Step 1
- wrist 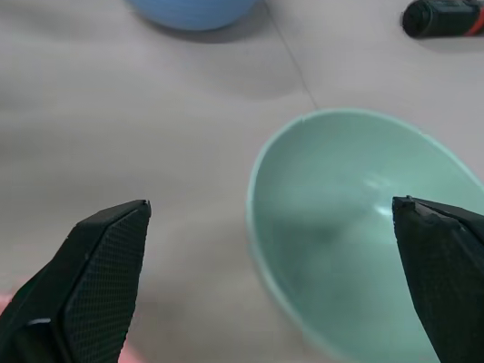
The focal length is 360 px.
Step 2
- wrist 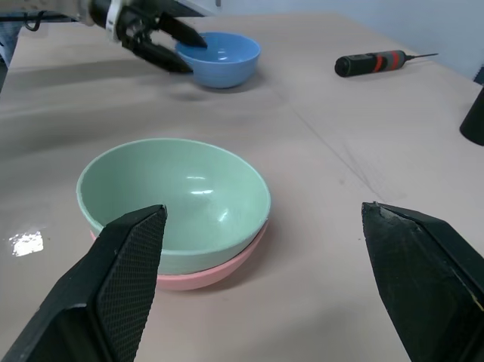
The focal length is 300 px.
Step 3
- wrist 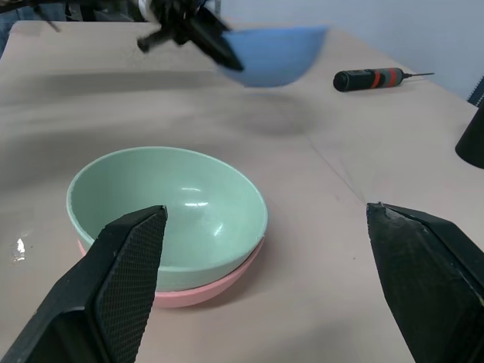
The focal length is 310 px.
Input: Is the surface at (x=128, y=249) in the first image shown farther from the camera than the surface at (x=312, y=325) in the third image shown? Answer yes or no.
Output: no
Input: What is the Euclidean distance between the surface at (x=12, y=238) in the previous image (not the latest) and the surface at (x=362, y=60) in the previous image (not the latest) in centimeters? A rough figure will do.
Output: 56 cm
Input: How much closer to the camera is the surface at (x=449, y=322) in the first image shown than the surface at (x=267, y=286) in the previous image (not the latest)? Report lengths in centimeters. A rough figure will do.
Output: 16 cm
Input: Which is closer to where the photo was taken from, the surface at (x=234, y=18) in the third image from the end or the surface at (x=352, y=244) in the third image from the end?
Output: the surface at (x=352, y=244) in the third image from the end
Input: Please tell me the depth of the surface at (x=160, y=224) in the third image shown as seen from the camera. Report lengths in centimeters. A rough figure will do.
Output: 10 cm
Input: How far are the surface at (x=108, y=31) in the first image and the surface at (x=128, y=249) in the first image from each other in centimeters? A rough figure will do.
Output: 23 cm
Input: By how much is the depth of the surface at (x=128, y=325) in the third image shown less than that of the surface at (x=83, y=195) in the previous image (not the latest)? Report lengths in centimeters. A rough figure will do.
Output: 13 cm
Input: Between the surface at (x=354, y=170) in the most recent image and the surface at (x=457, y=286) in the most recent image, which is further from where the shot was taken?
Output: the surface at (x=354, y=170) in the most recent image
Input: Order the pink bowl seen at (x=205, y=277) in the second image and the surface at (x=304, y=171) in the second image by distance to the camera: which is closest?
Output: the pink bowl seen at (x=205, y=277) in the second image
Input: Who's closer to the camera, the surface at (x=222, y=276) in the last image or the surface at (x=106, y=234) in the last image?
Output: the surface at (x=106, y=234) in the last image
